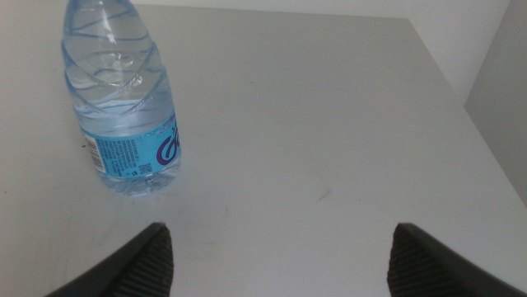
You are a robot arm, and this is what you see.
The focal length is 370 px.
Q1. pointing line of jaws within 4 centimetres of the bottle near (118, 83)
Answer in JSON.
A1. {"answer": false}

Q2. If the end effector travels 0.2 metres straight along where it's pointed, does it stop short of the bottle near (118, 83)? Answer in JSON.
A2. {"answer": false}

